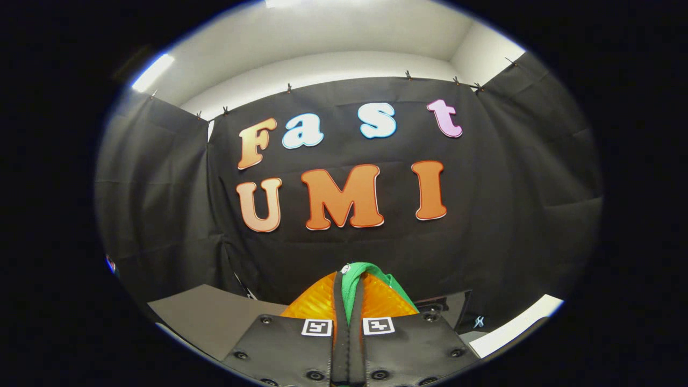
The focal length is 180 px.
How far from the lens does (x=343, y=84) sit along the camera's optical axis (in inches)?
36.41

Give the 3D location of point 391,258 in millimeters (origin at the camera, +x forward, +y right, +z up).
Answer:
(834, 213, -334)

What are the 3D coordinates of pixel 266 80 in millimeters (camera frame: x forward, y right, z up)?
(1021, -703, 1176)

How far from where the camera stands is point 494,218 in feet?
2.50

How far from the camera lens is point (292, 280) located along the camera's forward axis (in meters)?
0.94

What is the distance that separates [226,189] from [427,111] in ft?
4.75

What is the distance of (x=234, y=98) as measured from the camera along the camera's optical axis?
41.35 inches

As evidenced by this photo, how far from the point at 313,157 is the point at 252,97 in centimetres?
93.2

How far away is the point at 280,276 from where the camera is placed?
95.9 cm

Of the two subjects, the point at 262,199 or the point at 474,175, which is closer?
the point at 474,175

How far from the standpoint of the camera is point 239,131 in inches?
39.69

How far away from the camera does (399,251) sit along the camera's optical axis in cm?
82.9

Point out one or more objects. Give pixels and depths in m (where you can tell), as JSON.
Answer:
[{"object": "pale strip", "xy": [518, 325]}, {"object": "black cloth wall", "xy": [484, 215], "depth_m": 0.778}, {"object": "bright light", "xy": [153, 72]}]

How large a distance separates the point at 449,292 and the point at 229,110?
2.23 metres

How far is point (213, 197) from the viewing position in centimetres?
100.7

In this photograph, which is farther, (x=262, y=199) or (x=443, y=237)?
(x=262, y=199)

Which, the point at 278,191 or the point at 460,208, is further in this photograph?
the point at 278,191

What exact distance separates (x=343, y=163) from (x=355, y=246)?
49.0 centimetres
